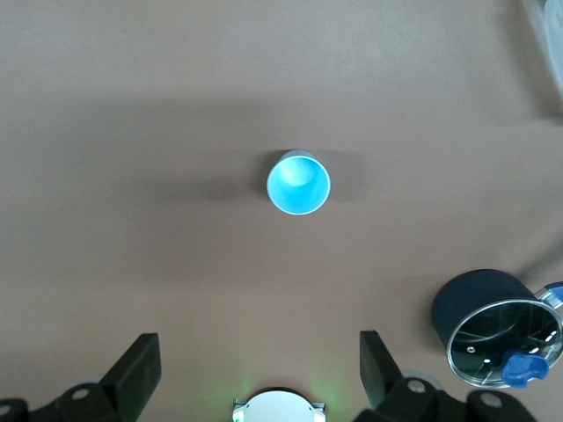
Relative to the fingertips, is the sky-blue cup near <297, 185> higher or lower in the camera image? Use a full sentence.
In the camera image, the sky-blue cup near <297, 185> appears higher than the fingertips.
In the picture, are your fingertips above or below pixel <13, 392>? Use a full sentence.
In the picture, the fingertips are above pixel <13, 392>.
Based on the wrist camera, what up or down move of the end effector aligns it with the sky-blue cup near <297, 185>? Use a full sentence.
In the gripper's frame, the sky-blue cup near <297, 185> sits relative to its pointing line, up or down, at 6 cm up.
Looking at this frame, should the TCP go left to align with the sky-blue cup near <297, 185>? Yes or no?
No
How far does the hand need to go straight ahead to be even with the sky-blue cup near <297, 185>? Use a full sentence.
Ignoring sideways offset, the sky-blue cup near <297, 185> is ahead of the fingertips along the gripper's axis by 34 cm.
